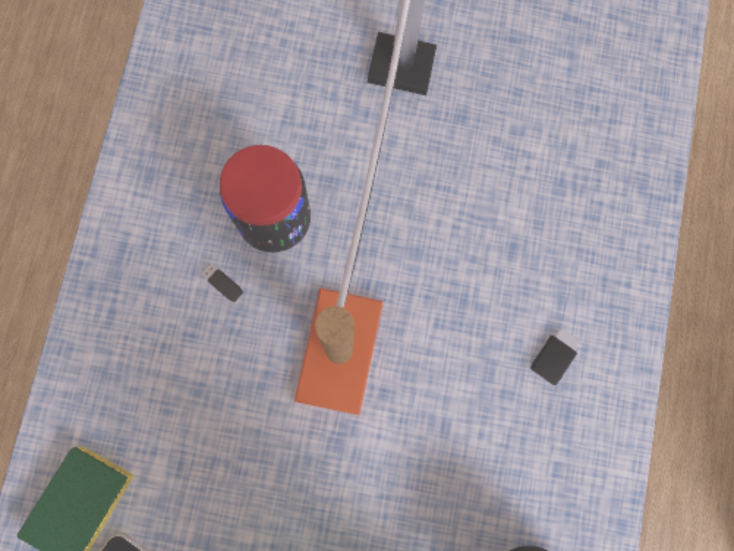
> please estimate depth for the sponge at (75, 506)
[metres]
0.602 meters
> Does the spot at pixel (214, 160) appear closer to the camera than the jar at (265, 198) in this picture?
no
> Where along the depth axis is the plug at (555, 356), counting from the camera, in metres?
0.650 meters
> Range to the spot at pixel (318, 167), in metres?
0.688 meters
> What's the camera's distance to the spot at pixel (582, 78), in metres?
0.714 meters
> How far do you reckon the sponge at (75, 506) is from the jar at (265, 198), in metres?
0.311 meters
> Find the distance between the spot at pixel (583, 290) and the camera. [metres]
0.672 meters
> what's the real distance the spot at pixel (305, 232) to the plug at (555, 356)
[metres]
0.265 meters
